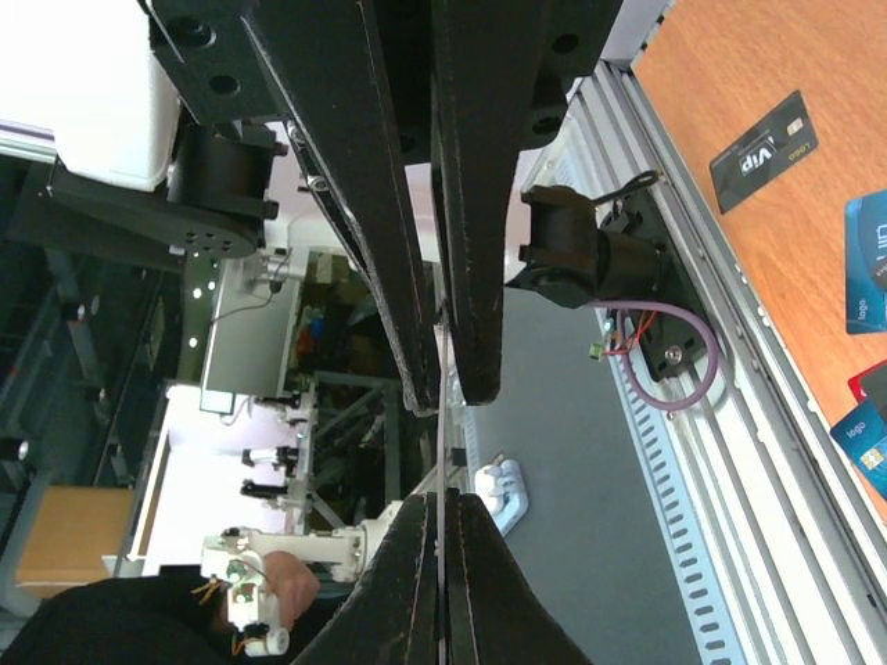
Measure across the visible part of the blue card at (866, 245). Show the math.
Actual size ~ 8.4 cm
Edges: (866, 197), (866, 333)
Apparent size = 333 - 197 = 136 px
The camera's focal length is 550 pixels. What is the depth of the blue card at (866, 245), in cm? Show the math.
Depth = focal length * actual size / apparent size = 550 * 8.4 / 136 = 34.0 cm
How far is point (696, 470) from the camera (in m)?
0.420
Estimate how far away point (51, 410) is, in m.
4.270
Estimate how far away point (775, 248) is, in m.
0.384
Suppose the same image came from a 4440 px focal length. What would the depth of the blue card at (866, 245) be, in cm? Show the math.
Depth = focal length * actual size / apparent size = 4440 * 8.4 / 136 = 274.2 cm
